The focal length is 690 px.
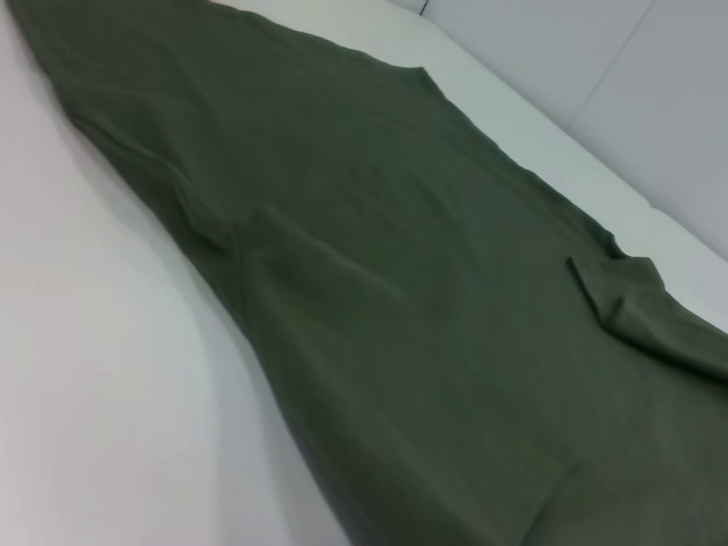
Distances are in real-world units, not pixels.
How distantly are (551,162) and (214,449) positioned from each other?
2.382 ft

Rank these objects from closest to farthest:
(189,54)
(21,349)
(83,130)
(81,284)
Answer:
(21,349) → (81,284) → (83,130) → (189,54)

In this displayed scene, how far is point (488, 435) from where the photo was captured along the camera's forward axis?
1.108ft

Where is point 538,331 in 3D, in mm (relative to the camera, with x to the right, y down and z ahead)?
(121, 36, 461)

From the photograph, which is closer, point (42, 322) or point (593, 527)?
point (42, 322)

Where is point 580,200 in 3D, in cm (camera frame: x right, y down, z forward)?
(25.6, -8.8, 79.5)

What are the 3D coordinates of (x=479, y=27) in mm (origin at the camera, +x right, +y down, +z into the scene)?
(214, -435, 1211)

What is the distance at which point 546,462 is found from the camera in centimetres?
34.4

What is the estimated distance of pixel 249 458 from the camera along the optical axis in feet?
0.85

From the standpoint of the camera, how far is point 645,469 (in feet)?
1.27

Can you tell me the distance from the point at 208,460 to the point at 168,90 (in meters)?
0.32

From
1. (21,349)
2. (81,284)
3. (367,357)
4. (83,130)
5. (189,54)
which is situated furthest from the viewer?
(189,54)

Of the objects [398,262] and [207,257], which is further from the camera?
[398,262]

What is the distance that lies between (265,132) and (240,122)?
0.066ft

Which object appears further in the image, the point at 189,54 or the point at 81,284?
the point at 189,54

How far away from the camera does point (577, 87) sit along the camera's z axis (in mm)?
1081

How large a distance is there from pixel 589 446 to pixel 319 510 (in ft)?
0.61

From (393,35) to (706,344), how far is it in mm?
647

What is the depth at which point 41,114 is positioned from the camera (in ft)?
1.25

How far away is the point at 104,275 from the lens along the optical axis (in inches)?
11.79

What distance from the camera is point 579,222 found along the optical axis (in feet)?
2.25

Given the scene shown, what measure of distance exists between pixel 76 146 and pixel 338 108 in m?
0.30

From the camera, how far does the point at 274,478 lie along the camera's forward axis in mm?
257
